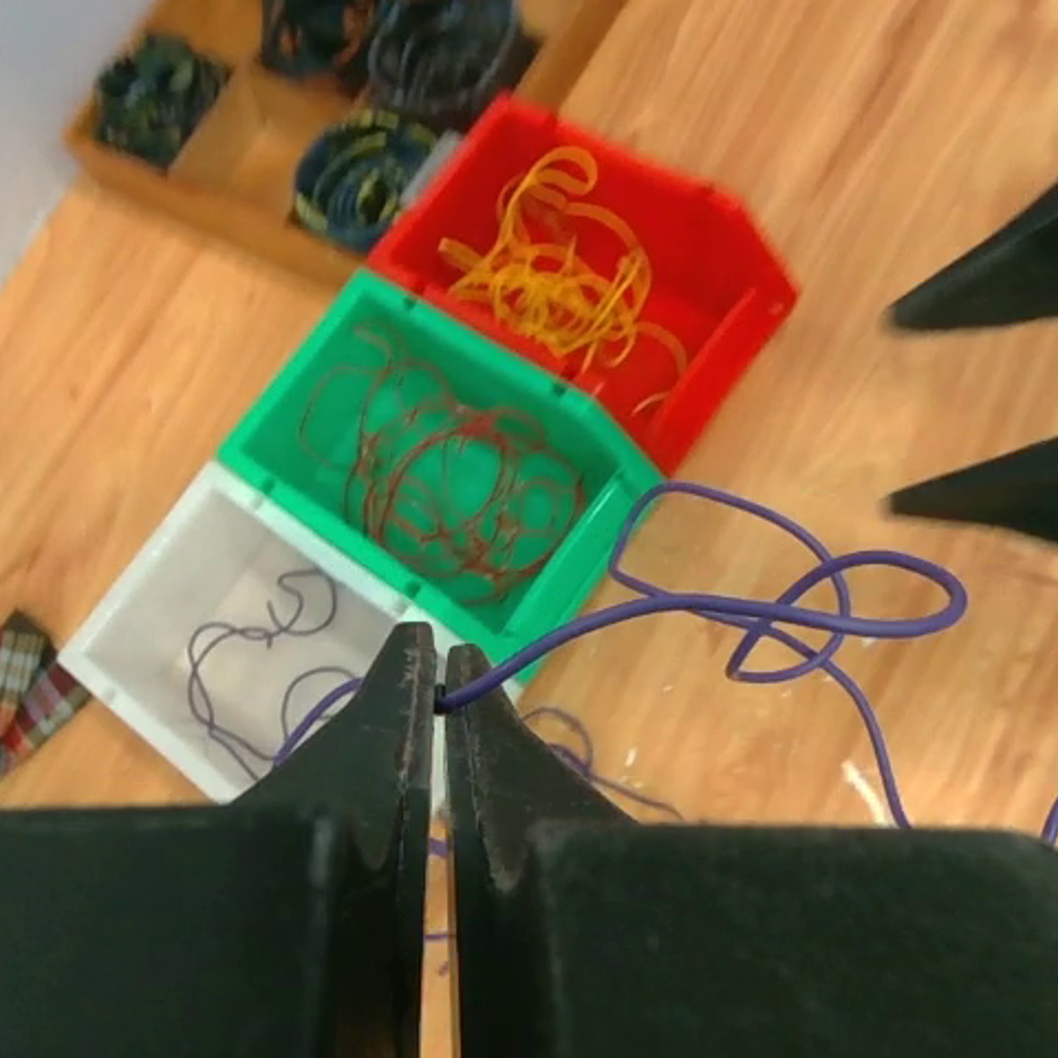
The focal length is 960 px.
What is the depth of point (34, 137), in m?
0.594
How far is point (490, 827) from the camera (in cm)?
7.5
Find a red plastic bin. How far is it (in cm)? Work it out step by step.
Location: (724, 296)
Endpoints: (448, 161), (745, 367)
Span in the image = √((745 - 448)² + (367 - 161)²) = 361 px
Real span ≈ 18.2 cm
Distance = focal length × real span / span in the image = 960 × 18.2 / 361 = 48.4 cm
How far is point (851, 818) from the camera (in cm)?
43.1
